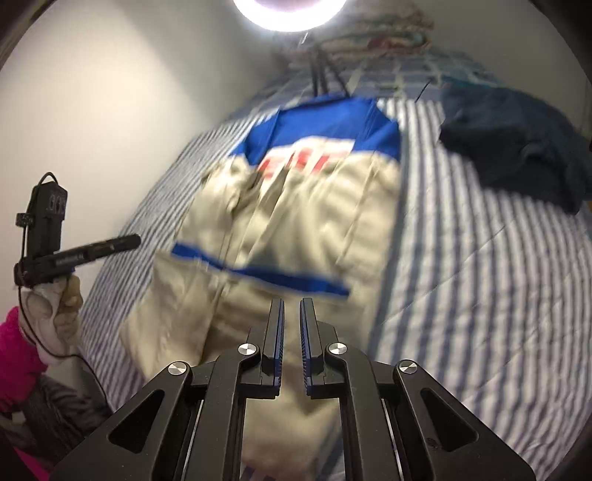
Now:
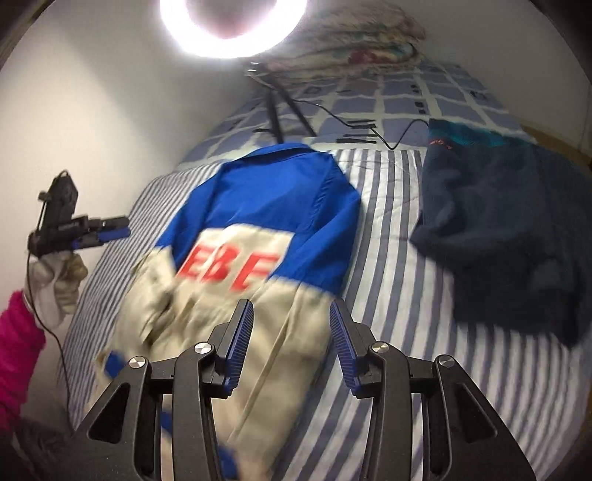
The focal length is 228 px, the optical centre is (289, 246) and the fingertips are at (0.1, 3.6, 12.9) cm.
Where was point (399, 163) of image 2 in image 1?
[421, 107]
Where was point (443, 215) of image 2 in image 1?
[456, 117]
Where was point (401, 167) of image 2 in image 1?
[423, 109]
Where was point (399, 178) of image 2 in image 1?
[422, 115]
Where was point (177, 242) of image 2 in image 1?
[248, 155]
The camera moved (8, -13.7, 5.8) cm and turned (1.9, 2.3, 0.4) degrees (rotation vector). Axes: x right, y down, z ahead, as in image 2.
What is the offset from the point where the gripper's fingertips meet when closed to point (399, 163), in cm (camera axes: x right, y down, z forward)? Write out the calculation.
Match in image 1: (421, 107)
Lens distortion: too large to triangulate
Depth by eye ≈ 27.6 cm
Right of the camera ≈ 15.3 cm
Down from the camera ≈ -11.5 cm
Offset = (right, down, depth) - fingertips = (15.3, -11.5, 27.6) - (0.1, 3.6, 12.9) = (15.2, -15.1, 14.7) cm
Between the fingers? no
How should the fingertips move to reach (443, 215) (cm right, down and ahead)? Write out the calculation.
Match in image 1: (456, 117)
Lens distortion: too large to triangulate
Depth by eye ≈ 15.7 cm
Right of the camera ≈ 12.8 cm
Down from the camera ≈ -2.6 cm
Offset = (right, down, depth) - fingertips = (12.8, -2.6, 15.7) - (0.1, 3.6, 12.9) = (12.7, -6.2, 2.8) cm
Between the fingers? no
